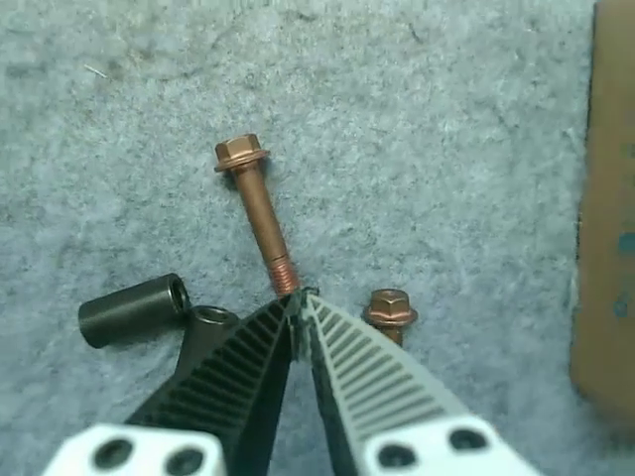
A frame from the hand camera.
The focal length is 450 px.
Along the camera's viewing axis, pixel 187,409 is 3.4 in out.
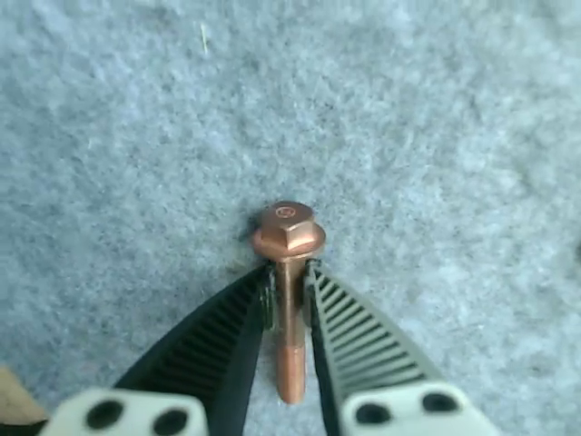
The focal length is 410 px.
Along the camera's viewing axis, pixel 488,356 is 5.6 in out.
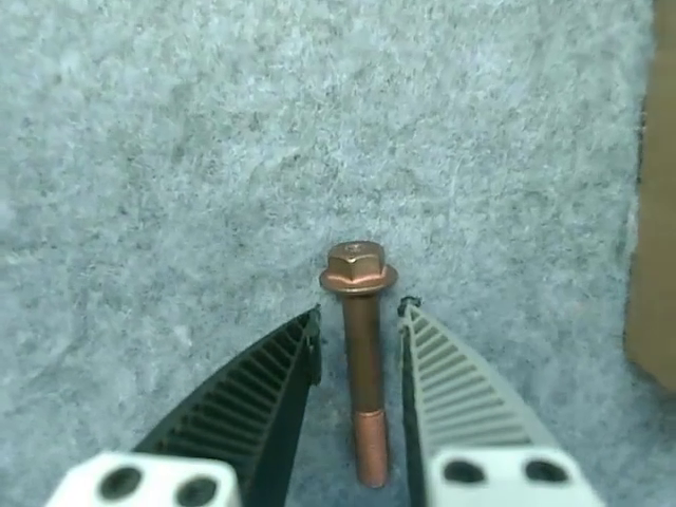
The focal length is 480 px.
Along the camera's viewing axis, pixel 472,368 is 3.8 in out.
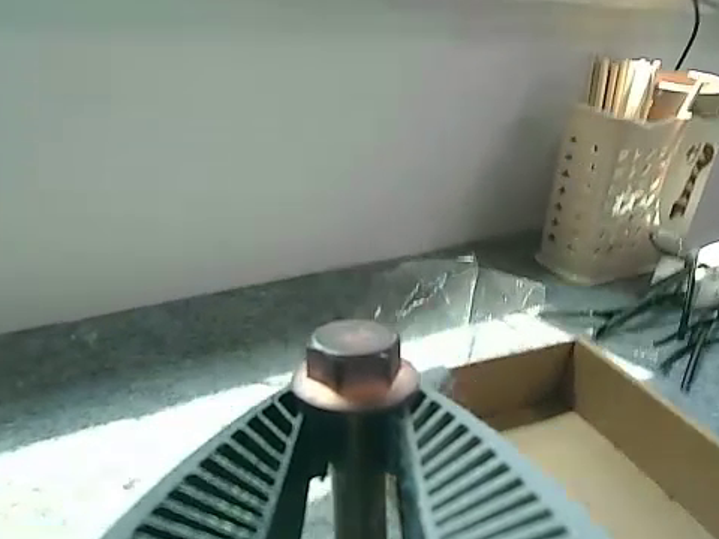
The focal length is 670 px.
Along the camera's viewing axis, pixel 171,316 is 19.6 in out.
